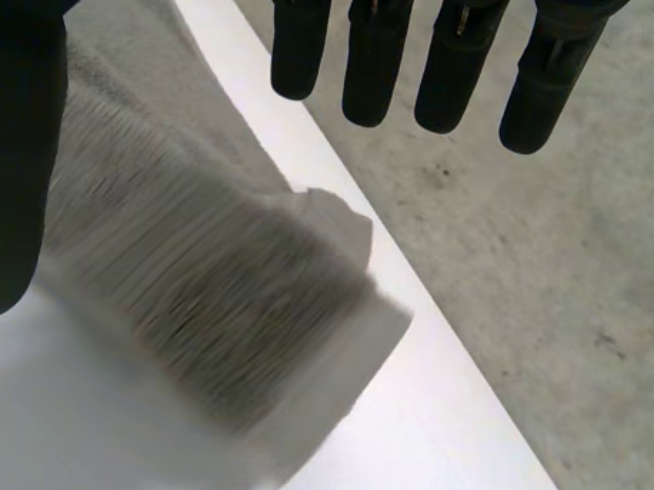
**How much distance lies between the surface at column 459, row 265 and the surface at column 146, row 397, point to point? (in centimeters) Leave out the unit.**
39.5

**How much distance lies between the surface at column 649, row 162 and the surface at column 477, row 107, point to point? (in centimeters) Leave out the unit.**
14.9

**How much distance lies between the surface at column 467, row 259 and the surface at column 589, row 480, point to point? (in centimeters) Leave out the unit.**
22.7

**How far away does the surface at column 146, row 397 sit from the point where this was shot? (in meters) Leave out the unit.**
0.216

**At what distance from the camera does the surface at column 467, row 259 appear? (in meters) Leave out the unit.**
0.551

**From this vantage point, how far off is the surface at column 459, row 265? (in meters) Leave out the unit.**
0.555

